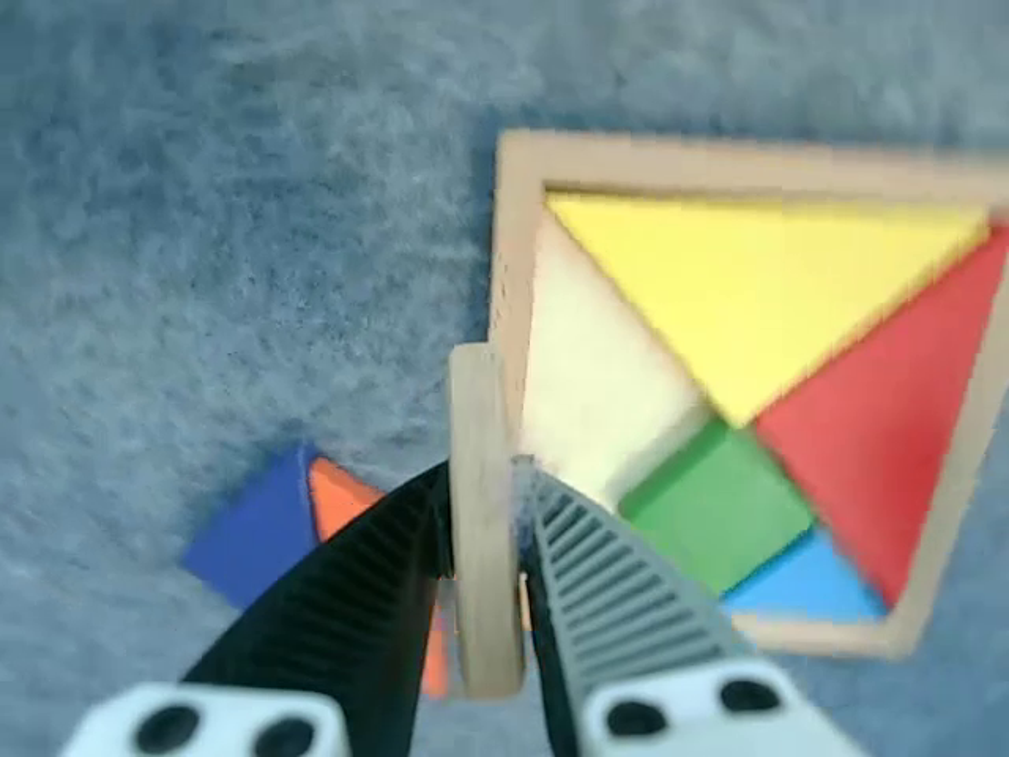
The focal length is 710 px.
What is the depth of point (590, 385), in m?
0.17
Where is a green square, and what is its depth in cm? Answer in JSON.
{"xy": [719, 505], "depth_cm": 17.3}
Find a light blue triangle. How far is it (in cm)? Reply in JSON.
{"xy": [804, 576], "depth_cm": 17.9}
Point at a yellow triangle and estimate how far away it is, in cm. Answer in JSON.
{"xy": [757, 284], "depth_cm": 15.5}
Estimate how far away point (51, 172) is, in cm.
15.6
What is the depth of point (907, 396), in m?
0.16
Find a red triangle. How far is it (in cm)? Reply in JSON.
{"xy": [882, 425], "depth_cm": 16.5}
